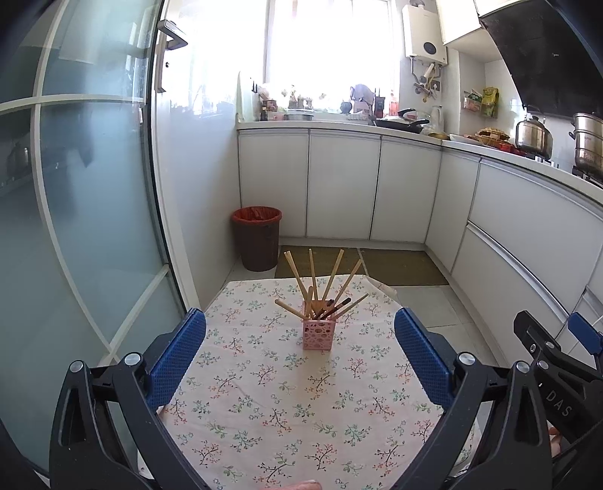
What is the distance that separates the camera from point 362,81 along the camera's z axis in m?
1.50

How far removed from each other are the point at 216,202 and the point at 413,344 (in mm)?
1044

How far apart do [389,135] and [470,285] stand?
0.90 m

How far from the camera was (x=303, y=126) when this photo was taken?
44.48 inches

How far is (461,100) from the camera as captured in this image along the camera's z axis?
1.13 m

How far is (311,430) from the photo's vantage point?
328 millimetres

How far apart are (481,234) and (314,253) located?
3.142ft

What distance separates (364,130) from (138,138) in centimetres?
111.6

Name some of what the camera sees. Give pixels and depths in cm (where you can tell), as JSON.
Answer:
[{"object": "floral tablecloth", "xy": [264, 396], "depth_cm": 39.3}, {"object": "brown bin", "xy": [257, 238], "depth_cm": 115.4}, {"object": "pink lattice utensil holder", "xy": [319, 334], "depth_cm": 48.5}, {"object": "frosted glass door", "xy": [75, 226]}]

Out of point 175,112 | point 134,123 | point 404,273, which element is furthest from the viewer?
point 404,273

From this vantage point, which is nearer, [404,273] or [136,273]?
[136,273]

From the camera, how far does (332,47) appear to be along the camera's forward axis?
4.534 feet

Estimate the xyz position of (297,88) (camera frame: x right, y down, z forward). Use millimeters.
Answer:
(-33, -1258, 1547)

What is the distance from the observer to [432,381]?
67 mm

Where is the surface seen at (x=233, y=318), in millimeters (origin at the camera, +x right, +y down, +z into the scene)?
(-185, 195, 590)

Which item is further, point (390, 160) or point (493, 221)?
point (390, 160)

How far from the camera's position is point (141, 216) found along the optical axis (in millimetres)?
378

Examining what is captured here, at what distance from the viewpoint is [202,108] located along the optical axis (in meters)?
0.72
